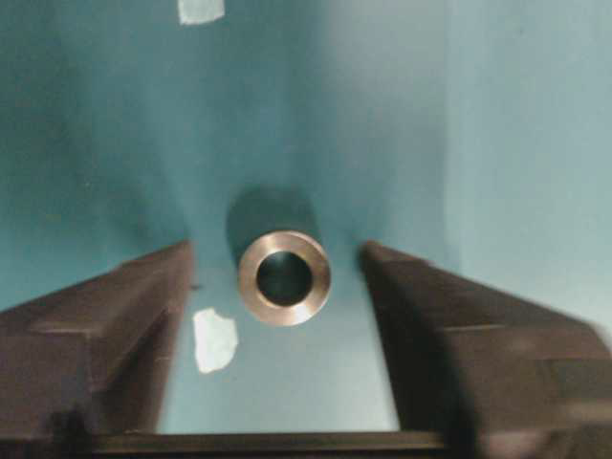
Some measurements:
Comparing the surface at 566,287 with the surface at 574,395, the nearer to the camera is the surface at 574,395.
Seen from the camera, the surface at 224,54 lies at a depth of 14.6 cm.
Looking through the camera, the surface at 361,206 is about 15.4 cm away.
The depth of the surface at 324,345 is 16.3 cm.
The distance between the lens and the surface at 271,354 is 16.3 cm.
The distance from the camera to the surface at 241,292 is 15.1 cm.
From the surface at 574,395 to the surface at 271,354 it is 10.0 cm.
